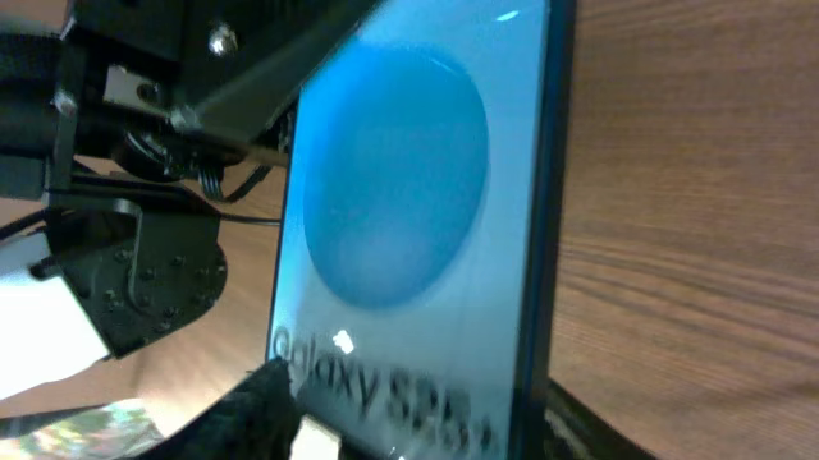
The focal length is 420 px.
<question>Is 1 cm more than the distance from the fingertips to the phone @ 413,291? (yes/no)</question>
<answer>no</answer>
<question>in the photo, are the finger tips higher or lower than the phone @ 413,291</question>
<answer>lower</answer>
